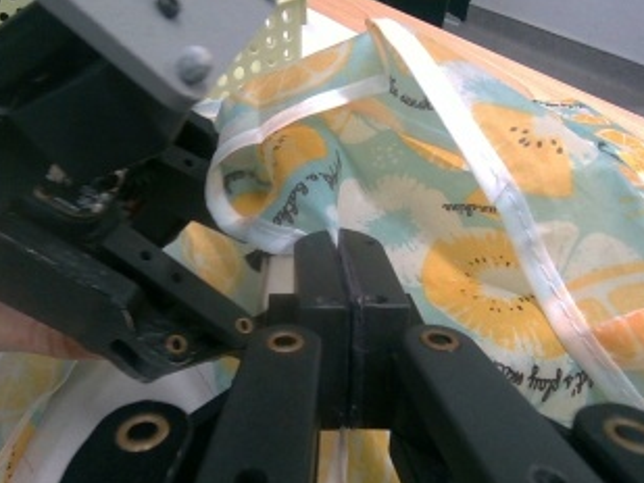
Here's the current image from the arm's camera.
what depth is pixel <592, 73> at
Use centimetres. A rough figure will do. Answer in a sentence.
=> Relative to the camera, pixel <592, 73> sits at a depth of 154 centimetres.
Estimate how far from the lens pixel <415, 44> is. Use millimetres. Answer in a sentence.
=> The distance from the camera to pixel <415, 44> is 150 millimetres.
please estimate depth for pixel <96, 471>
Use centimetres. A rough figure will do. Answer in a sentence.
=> From the lens, pixel <96, 471> is about 6 centimetres away.
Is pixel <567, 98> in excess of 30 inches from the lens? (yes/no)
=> no
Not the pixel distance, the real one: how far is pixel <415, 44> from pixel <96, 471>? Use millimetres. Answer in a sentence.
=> The direct distance between pixel <415, 44> and pixel <96, 471> works out to 145 millimetres.
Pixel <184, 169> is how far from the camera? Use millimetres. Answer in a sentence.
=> In this image, the depth of pixel <184, 169> is roughly 150 millimetres.
